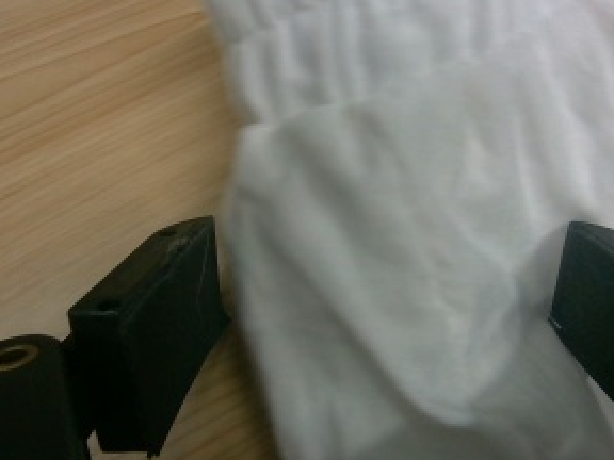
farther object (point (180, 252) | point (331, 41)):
point (331, 41)
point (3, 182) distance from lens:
120 millimeters
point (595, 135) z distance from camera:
97 millimeters
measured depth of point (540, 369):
83 millimeters
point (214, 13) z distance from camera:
129 millimeters
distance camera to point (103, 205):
116 millimeters
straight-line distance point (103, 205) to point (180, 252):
48 millimeters
